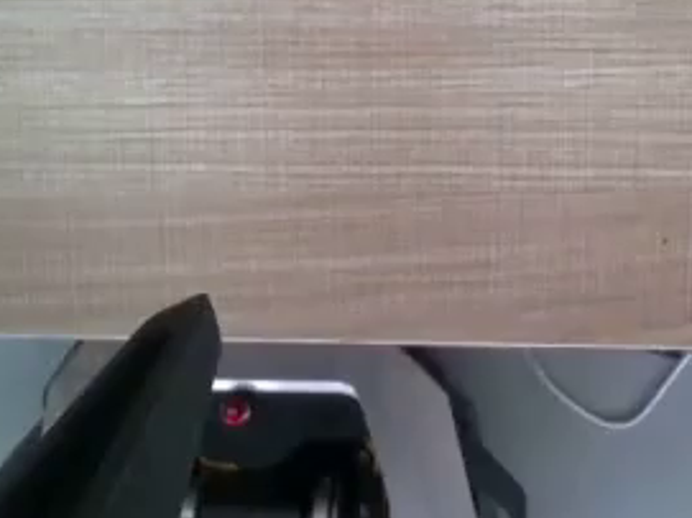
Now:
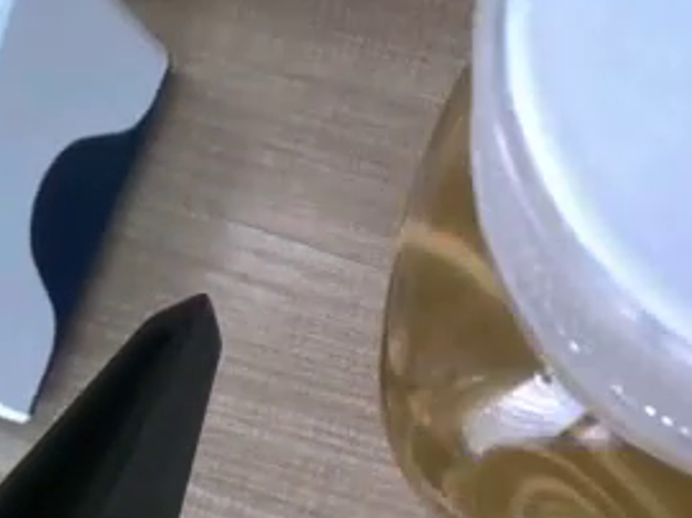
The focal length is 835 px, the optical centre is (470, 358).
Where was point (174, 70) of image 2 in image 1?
out of view
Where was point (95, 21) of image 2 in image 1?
out of view
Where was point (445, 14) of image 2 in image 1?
out of view
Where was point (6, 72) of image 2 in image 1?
out of view
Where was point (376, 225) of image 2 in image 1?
out of view
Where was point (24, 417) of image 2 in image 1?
out of view
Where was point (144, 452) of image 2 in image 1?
on the gripper
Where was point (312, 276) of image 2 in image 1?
out of view
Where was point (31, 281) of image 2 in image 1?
out of view
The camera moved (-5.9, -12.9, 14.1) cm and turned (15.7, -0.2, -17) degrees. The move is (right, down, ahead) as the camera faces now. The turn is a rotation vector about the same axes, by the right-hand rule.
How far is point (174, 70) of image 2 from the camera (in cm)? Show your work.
Same point in image 1: out of view, so can't triangulate
Estimated depth: about 25.1 cm
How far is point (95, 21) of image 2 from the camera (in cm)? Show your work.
Same point in image 1: out of view, so can't triangulate
Estimated depth: about 20.0 cm
